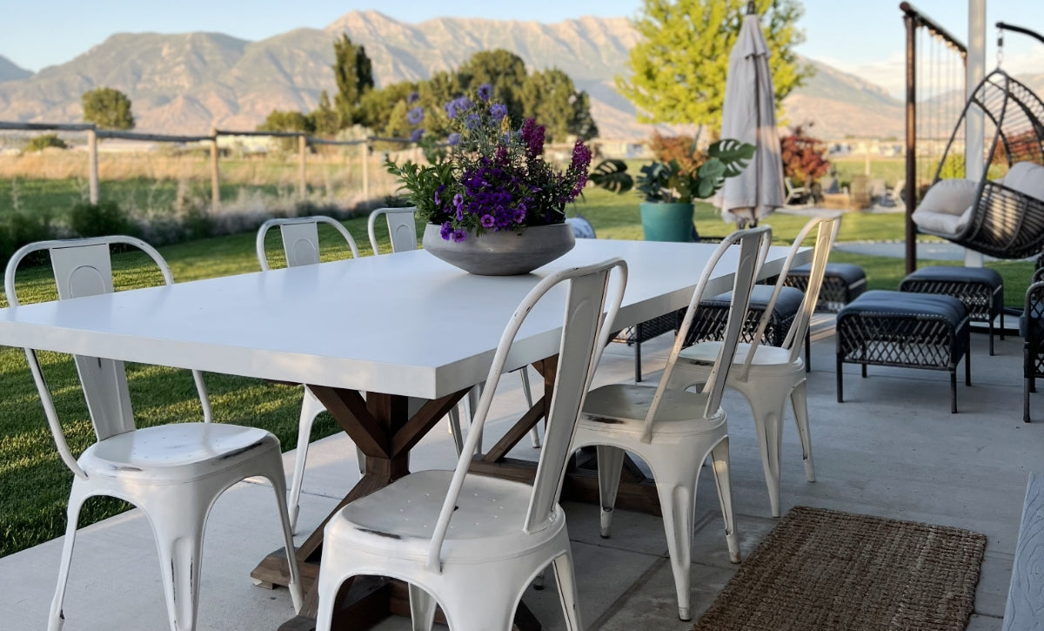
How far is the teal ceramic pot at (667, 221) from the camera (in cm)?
587.1
